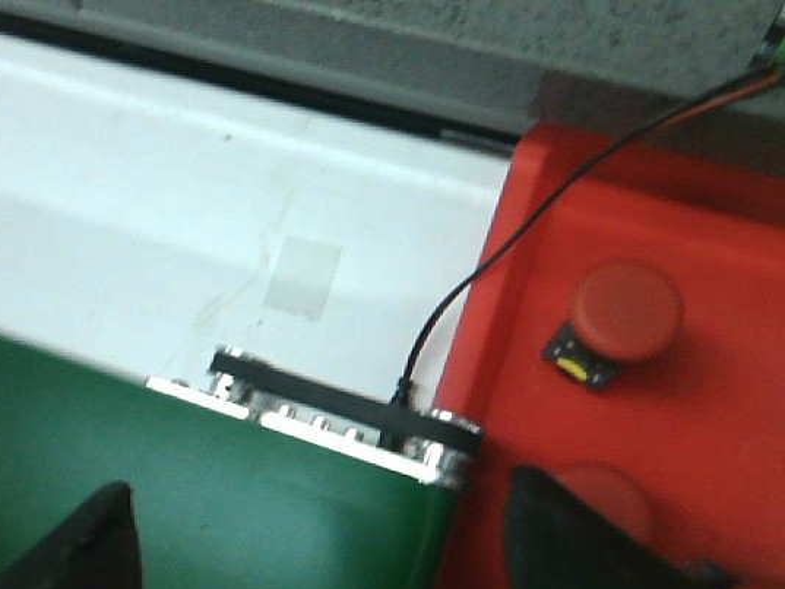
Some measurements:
* **measured fingertip distance to the red button at (627, 310):** 7.2 in
* **the red tray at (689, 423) forward distance from tips along the approach axis:** 7.2 in
* **the red tray left-right offset from the fingertips:** 6.2 in right
